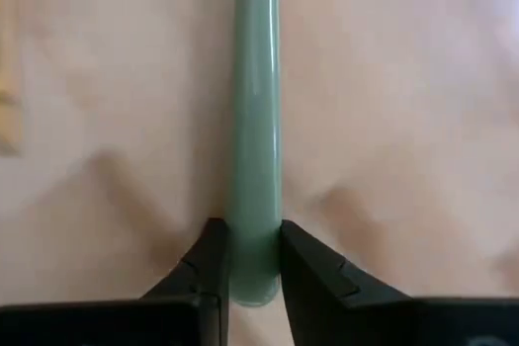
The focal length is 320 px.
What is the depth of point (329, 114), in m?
0.101
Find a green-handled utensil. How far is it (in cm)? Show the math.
Location: (254, 218)
Edge pixels: (234, 153), (280, 153)
Apparent size = 280 − 234 = 46 px
Actual size ≈ 1.3 cm
Distance from the camera = focal length × actual size ÷ apparent size = 320 × 1.3 ÷ 46 = 9.0 cm
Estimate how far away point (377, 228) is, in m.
0.109
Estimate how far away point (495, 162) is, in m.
0.112
